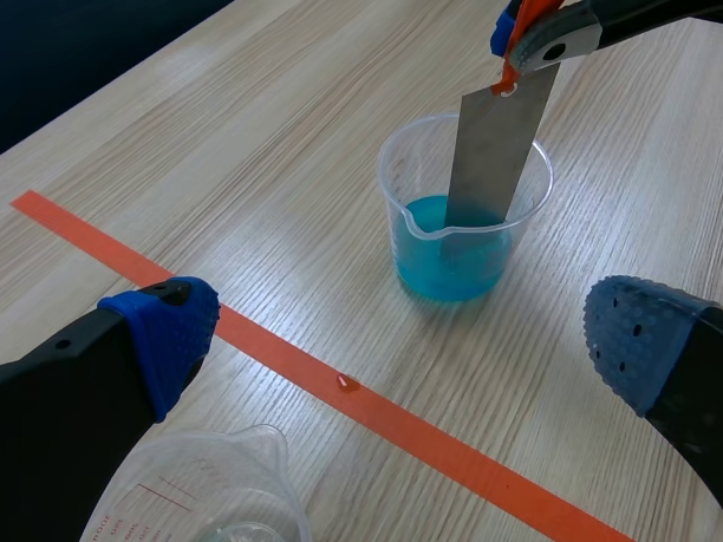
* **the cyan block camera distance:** No cyan block in this image.
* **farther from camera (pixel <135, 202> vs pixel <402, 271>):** Pixel <135, 202>.
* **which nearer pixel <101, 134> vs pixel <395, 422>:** Pixel <395, 422>.
